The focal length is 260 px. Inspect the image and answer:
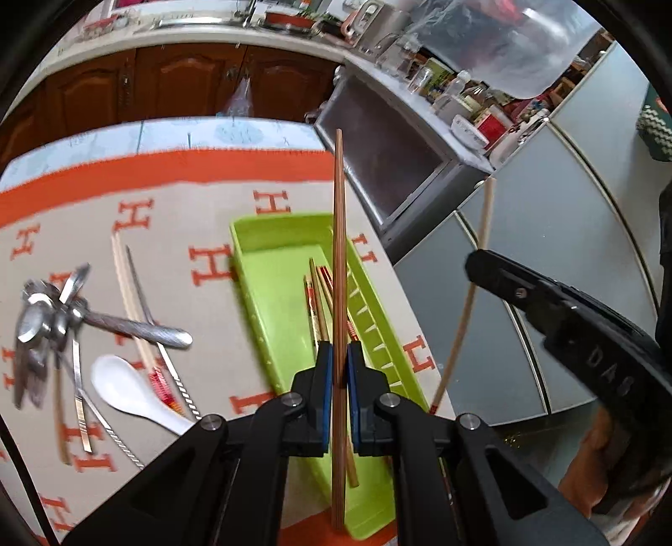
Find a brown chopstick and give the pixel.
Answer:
[338, 235]

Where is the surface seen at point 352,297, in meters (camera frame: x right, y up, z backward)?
(0.019, -0.014, -0.278)

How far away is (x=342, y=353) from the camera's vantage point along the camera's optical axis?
0.119 metres

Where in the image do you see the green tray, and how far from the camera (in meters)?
[268, 260], 0.271 meters

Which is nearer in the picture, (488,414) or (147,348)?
(147,348)

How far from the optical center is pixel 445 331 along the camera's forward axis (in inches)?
26.05

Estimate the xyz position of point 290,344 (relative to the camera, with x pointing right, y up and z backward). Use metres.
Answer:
(-0.041, -0.056, -0.239)

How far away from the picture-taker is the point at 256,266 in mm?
261

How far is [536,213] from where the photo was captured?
1.336 ft

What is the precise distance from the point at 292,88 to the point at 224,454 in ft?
3.502

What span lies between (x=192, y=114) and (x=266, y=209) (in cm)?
75.8

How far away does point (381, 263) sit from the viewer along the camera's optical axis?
0.339 m

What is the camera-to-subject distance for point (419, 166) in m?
0.609

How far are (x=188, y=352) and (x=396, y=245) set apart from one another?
720 mm

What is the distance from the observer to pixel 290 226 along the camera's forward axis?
0.867 feet

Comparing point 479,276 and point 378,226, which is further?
point 378,226

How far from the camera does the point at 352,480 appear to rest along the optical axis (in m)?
0.187

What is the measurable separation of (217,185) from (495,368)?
0.690 meters

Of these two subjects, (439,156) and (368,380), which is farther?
(439,156)
